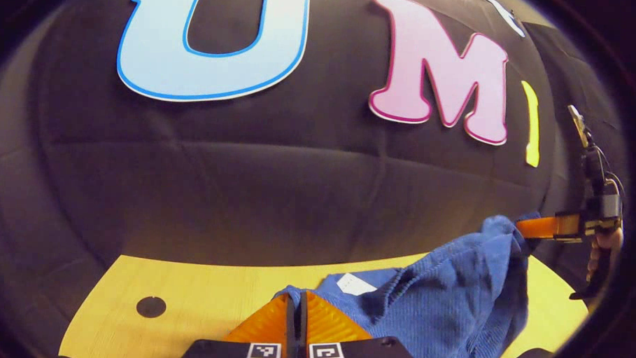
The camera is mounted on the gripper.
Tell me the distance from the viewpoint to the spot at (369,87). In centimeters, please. 29.6 centimeters
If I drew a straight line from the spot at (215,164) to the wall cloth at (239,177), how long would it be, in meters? 0.042 meters
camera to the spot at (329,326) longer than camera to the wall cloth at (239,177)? No
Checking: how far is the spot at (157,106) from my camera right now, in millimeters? 232 millimeters
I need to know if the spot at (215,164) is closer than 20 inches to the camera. Yes
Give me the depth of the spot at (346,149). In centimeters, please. 32.5 centimeters
